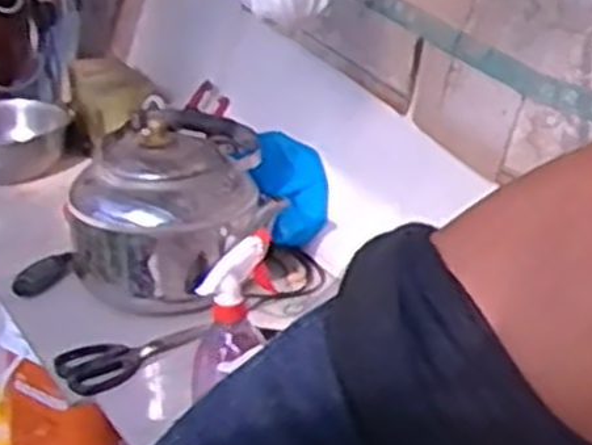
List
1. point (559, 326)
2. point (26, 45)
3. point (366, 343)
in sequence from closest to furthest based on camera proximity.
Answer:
point (559, 326) < point (366, 343) < point (26, 45)

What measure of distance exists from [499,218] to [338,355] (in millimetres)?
63

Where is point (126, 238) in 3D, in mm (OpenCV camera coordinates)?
(-205, 19, 1276)

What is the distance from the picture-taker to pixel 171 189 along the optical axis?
1.258 metres

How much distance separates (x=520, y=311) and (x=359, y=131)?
1.396 m

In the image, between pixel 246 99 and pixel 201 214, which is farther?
pixel 246 99

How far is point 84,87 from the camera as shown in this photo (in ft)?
6.020

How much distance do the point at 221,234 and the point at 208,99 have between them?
507mm

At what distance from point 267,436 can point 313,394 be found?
0.061 ft

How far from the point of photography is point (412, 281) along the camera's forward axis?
0.313 m

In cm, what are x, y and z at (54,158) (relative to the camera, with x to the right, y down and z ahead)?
(-41.0, -10.9, 179.7)

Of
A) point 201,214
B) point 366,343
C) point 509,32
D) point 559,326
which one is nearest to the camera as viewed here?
point 559,326

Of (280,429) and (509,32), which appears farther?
(509,32)

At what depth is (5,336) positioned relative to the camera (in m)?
1.810

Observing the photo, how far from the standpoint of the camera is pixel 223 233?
1.235 meters

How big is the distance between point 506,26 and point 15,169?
96.9 cm

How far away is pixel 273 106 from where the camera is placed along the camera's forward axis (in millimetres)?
1709

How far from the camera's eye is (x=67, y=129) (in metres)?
1.798

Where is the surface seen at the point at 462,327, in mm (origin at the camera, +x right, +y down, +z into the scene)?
(48, 30, 299)

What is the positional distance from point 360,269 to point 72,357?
36.17 inches

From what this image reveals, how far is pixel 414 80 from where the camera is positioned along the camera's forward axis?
125.2cm

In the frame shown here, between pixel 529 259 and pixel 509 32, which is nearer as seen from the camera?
pixel 529 259

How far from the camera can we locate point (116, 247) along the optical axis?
4.187 feet
